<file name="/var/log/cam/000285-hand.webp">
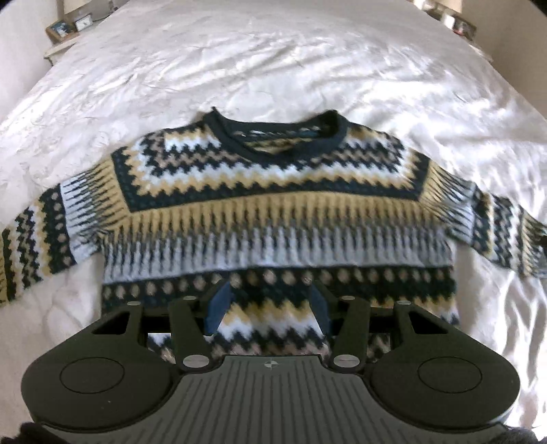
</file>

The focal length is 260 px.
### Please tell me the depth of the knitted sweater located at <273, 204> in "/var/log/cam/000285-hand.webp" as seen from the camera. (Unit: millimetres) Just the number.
252

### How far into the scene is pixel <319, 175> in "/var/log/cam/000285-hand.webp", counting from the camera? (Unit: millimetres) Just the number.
276

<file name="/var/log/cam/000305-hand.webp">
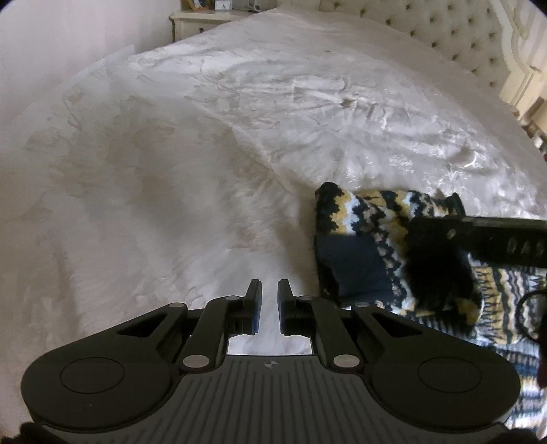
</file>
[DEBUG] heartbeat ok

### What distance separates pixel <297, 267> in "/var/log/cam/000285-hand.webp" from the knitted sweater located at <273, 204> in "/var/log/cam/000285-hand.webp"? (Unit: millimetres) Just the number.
68

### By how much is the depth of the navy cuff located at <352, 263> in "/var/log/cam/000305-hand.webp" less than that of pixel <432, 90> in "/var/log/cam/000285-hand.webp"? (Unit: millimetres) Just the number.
191

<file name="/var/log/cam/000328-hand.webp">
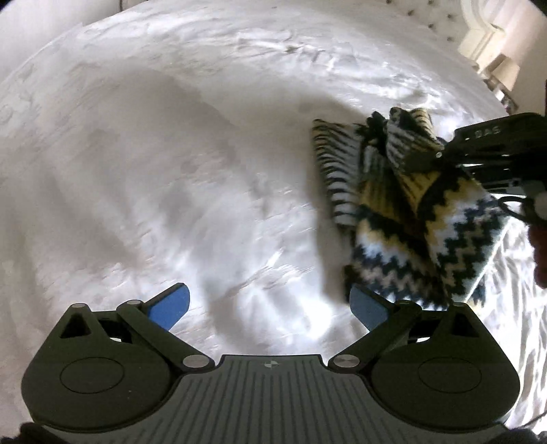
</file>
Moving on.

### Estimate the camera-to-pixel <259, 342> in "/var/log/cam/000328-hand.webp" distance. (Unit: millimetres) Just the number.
174

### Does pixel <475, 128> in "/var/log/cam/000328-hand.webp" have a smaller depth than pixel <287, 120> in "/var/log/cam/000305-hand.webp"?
Yes

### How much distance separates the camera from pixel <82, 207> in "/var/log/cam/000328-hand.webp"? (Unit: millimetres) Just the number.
166

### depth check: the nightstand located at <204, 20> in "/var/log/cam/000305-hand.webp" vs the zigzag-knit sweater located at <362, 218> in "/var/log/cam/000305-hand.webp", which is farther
nightstand

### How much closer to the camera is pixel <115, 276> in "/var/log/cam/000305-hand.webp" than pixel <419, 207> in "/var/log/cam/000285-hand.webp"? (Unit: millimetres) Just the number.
84

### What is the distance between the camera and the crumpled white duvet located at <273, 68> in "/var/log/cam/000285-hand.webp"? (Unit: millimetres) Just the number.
389

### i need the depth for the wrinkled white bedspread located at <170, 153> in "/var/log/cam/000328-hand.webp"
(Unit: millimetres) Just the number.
213

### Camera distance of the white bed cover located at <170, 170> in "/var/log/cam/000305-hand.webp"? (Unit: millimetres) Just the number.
243

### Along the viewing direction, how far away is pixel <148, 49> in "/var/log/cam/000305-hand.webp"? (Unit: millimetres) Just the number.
1020

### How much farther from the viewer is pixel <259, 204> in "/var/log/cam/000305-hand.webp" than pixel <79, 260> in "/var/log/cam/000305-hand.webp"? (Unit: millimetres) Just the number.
76

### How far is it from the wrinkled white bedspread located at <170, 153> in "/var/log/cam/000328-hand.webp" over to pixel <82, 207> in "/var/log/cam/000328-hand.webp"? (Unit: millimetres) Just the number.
94

